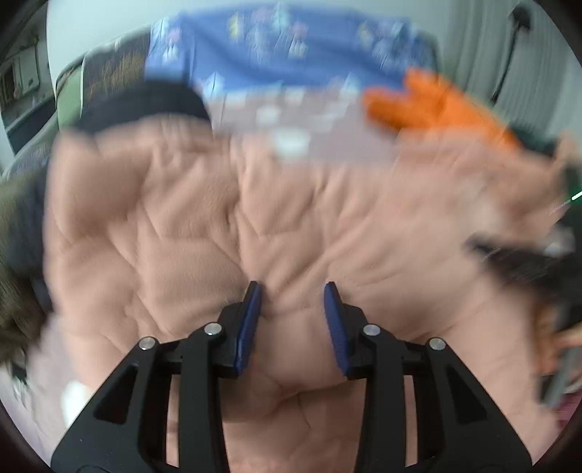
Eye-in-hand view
Question: From the camera, how far is the surface at x=158, y=360?
a) 2.3 in
b) 1.6 in
Answer: a

Question: What is the depth value of the surface at x=313, y=346?
a) 18.5 in
b) 8.8 in
c) 4.2 in
Answer: c

Question: Depth of the surface at x=162, y=301 from the viewer?
a) 6.2 in
b) 3.8 in
c) 17.0 in
d) 10.3 in
Answer: b

Question: Determine whether the surface at x=457, y=165 or the surface at x=407, y=358 is closer to the camera.
a) the surface at x=457, y=165
b) the surface at x=407, y=358
Answer: b

